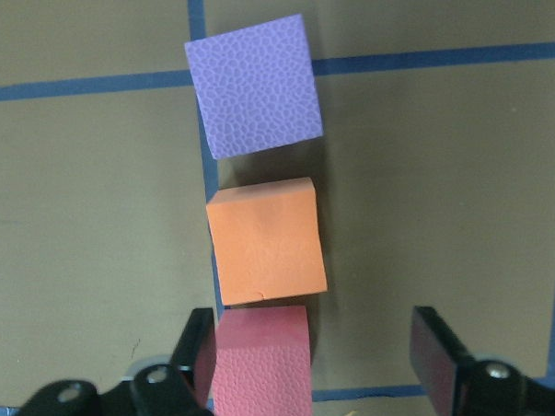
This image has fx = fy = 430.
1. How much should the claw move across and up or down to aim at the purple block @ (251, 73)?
2.9 cm left / 9.8 cm up
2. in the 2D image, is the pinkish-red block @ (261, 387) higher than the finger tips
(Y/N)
N
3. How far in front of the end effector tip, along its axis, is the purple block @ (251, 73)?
7.5 cm
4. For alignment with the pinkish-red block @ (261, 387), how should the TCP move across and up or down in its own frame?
2.6 cm left / 8.2 cm down
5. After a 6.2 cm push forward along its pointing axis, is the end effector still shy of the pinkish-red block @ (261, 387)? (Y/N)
Y
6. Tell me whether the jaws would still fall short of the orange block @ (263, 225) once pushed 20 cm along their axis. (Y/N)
N
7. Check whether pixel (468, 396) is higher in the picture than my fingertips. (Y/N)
N
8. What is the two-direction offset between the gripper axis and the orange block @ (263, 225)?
2.4 cm left / 1.9 cm up
